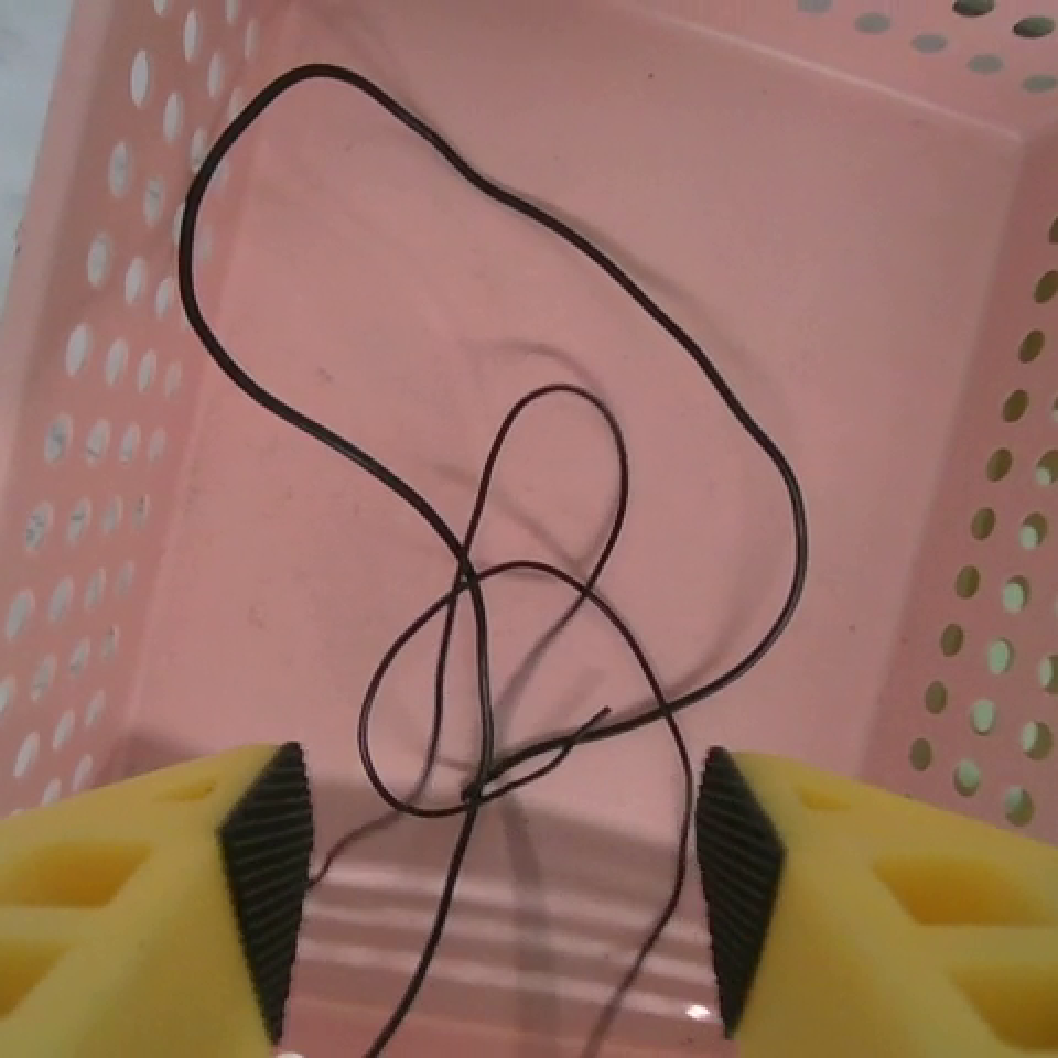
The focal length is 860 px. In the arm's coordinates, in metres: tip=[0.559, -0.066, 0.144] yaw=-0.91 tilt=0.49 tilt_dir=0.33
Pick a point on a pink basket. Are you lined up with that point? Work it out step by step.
Pink basket: pixel (87, 441)
Going straight down, the gripper lands at: (428, 623)
Gap right in the image ≈ -0.064 m
Gap up in the image ≈ 0.041 m
Image right, in the arm's axes = (cos(yaw), sin(yaw)) = (cos(-0.91), sin(-0.91)) = (0.614, -0.790)
Image up, in the arm's axes = (-sin(yaw), cos(yaw)) = (0.790, 0.614)
Move = gap right · image right + gap up · image up = -0.064 · (0.614, -0.790) + 0.041 · (0.790, 0.614) = (-0.007, 0.076) m
New position = tip + move = (0.559, -0.066) + (-0.007, 0.076) = (0.552, 0.010) m
Length of the move = √((-0.007)² + 0.076²) = 0.076 m
Lined up (within 0.02 m)? 0.076 ≥ 0.02, so no
